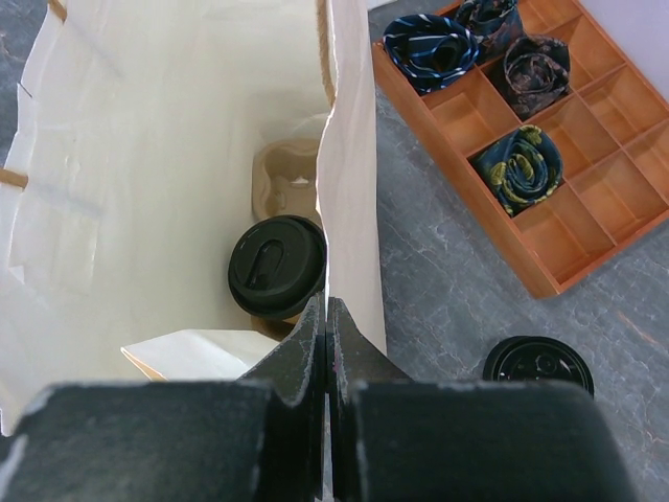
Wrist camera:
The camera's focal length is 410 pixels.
Looking at the point at (85,290) and the point at (423,294), what sits nearer the lens is the point at (85,290).
The estimated depth of the point at (386,230) from the camera is 46.9 centimetres.
The vector from the point at (278,224) to the point at (44,141) has a length of 16.0 centimetres.
In this image, the depth of the point at (44,141) is roughly 21.1 centimetres.
Between the point at (278,224) and the point at (468,333), the one lying at greater depth is the point at (468,333).
